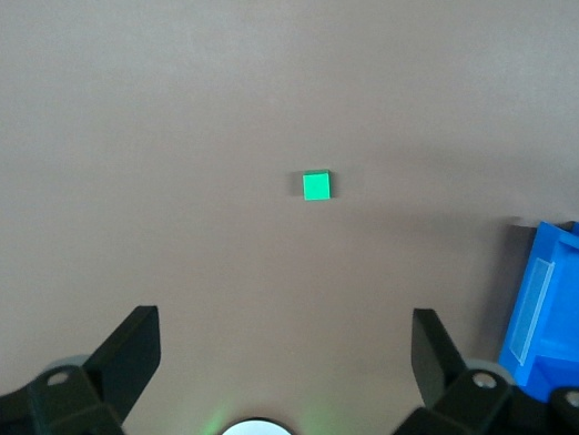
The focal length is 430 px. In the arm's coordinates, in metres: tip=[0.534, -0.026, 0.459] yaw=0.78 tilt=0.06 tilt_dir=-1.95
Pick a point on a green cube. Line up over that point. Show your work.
Green cube: pixel (317, 185)
Where the gripper would land: (323, 183)
Gap right in the picture ≈ -0.008 m
Gap up in the picture ≈ -0.003 m
Picture right, in the arm's axes = (cos(yaw), sin(yaw)) = (cos(0.78), sin(0.78)) = (0.711, 0.703)
Picture up, in the arm's axes = (-sin(yaw), cos(yaw)) = (-0.703, 0.711)
Move = gap right × picture right + gap up × picture up = -0.008 × (0.711, 0.703) + (-0.003) × (-0.703, 0.711) = (-0.004, -0.008) m
New position = tip + move = (0.534, -0.026) + (-0.004, -0.008) = (0.530, -0.034) m
Length of the move = √((-0.004)² + (-0.008)²) = 0.009 m
Already lined up (within 0.02 m)? 0.009 < 0.02, so yes
